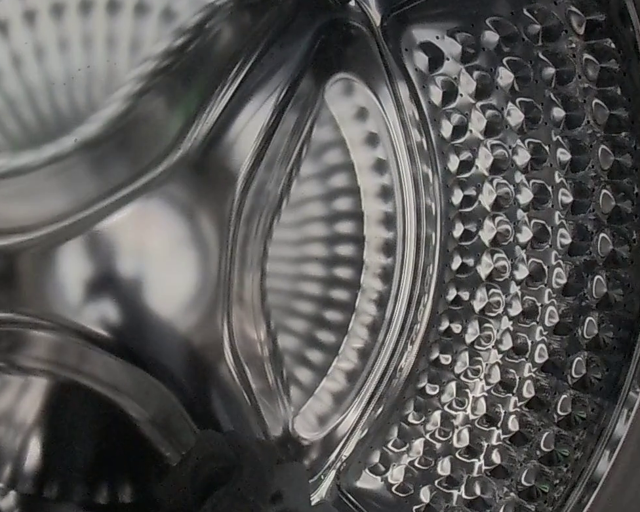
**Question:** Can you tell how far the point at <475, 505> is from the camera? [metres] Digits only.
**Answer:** 0.217

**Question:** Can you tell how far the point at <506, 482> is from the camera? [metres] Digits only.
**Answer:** 0.212

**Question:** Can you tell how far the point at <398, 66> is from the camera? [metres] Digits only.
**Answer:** 0.274

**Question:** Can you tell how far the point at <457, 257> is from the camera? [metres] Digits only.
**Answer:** 0.291

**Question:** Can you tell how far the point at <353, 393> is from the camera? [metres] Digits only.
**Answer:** 0.307

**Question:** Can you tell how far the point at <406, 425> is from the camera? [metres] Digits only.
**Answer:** 0.284

